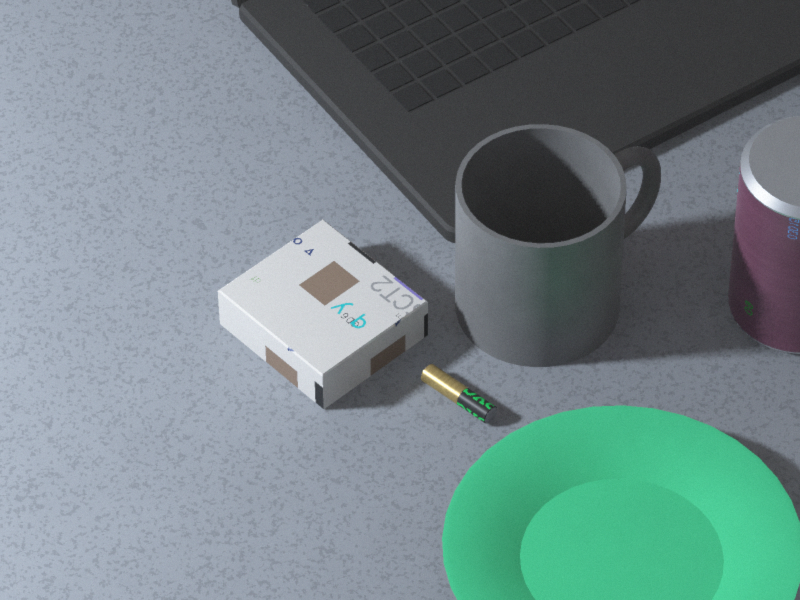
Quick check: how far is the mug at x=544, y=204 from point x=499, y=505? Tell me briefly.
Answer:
Just about 0.19m.
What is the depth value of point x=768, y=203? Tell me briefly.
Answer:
1.78m.
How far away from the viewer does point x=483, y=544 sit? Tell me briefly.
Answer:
Depth: 1.76m.
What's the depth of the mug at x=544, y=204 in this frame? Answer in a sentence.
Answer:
I'd say 1.88m.
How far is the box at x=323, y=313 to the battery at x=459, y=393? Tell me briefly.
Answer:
Close to 0.08m.
